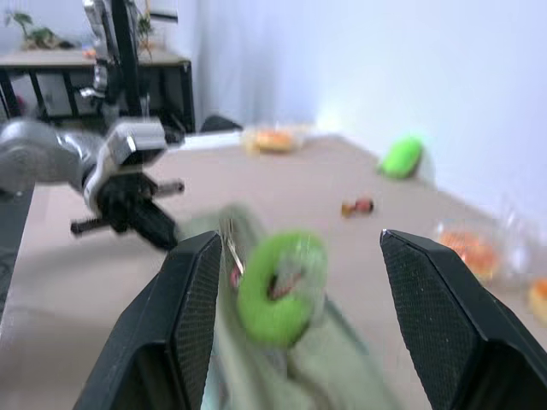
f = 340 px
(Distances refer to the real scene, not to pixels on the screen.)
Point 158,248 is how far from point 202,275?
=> ~25.7 cm
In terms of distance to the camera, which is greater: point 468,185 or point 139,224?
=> It's point 468,185.
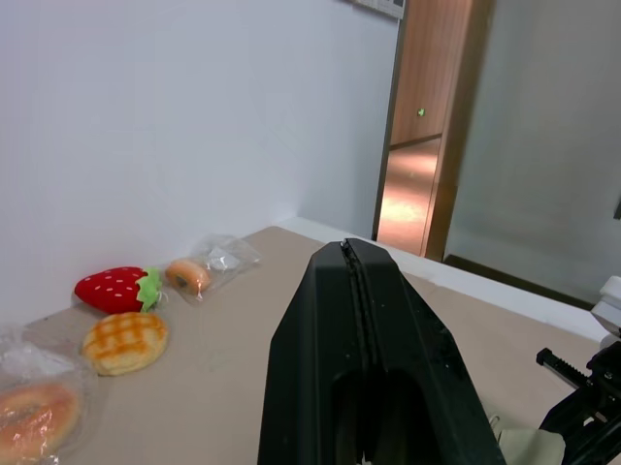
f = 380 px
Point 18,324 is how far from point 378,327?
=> ~61.1 cm
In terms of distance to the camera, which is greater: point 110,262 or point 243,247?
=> It's point 243,247.
